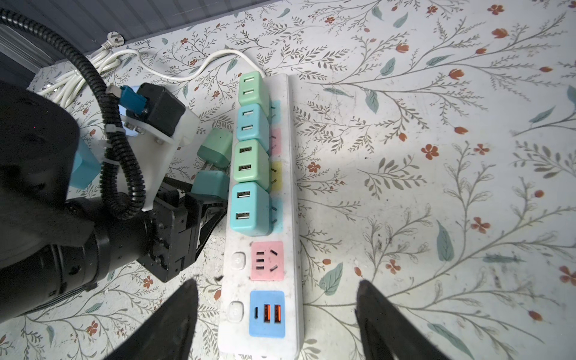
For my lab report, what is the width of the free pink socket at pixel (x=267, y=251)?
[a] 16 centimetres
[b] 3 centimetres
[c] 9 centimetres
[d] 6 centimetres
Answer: [b] 3 centimetres
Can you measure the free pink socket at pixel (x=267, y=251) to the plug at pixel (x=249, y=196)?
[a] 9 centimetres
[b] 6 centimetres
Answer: [b] 6 centimetres
